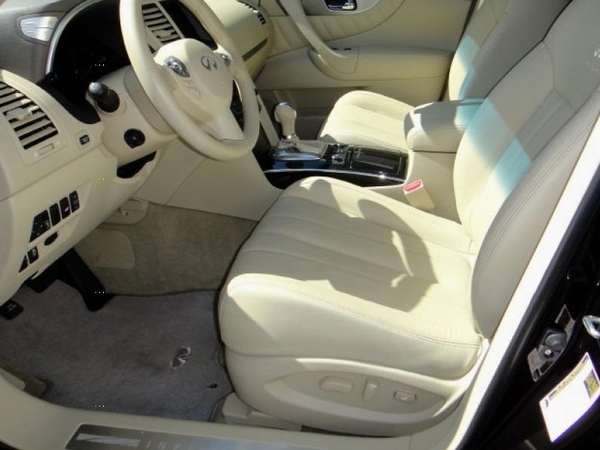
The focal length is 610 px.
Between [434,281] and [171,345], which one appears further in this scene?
[171,345]

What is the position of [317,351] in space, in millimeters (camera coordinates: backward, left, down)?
(-1078, -32, 223)

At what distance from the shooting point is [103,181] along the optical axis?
4.38 feet

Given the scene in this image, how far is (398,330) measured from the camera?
105 centimetres

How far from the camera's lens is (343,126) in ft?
6.58

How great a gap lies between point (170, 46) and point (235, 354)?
679mm

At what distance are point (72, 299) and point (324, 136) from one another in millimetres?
916

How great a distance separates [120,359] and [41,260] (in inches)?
21.1

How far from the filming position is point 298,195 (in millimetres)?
1496

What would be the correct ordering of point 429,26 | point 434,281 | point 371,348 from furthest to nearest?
point 429,26, point 434,281, point 371,348

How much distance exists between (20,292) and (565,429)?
1479mm

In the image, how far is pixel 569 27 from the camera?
118 cm

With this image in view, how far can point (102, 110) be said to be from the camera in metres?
1.30

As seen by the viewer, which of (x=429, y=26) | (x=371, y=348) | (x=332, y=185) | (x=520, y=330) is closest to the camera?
(x=520, y=330)

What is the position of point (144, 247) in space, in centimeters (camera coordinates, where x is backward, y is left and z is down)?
(-179, 45, 6)

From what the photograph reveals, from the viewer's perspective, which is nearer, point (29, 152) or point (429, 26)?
point (29, 152)

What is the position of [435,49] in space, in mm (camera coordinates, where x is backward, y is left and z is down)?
(-2559, -586, -756)

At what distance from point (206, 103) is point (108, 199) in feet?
1.09

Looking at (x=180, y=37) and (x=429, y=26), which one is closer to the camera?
(x=180, y=37)

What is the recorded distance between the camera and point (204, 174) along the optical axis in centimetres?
174

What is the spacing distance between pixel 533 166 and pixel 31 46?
1.07 meters

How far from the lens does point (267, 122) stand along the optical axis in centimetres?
199

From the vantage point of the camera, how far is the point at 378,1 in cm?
255
